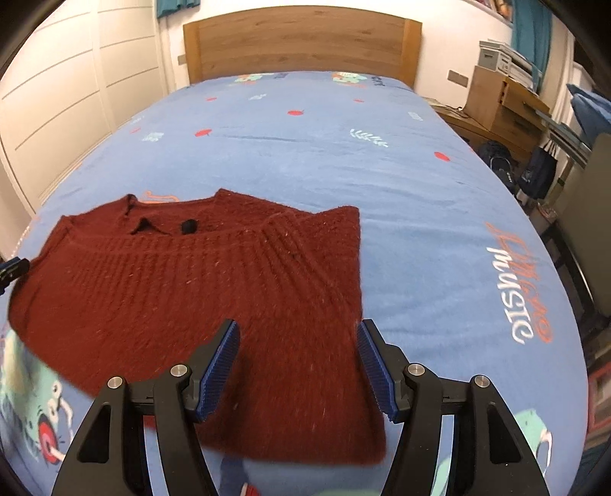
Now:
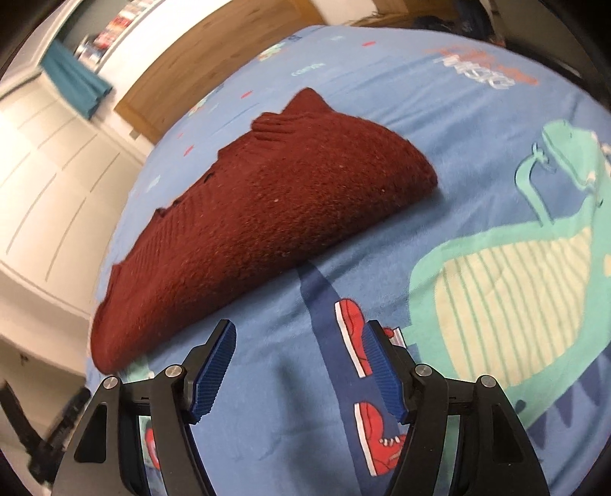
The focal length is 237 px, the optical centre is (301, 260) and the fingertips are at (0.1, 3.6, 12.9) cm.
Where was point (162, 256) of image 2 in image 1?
[99, 306]
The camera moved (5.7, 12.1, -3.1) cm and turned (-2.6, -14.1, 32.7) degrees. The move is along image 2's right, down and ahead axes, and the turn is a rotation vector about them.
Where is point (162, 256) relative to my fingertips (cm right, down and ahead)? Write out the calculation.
Match in image 1: (99, 306)
Lens distortion: too large to triangulate
Depth ≈ 23.6 cm
Right of the camera ≈ -15.9 cm
Down from the camera ≈ -0.4 cm
From the fingertips = (right, down, depth) − fingertips = (-15.9, -0.4, 23.6) − (0.1, 3.6, 12.9) = (-16.0, -4.0, 10.7) cm
Would closing now pinch that exact spot? no
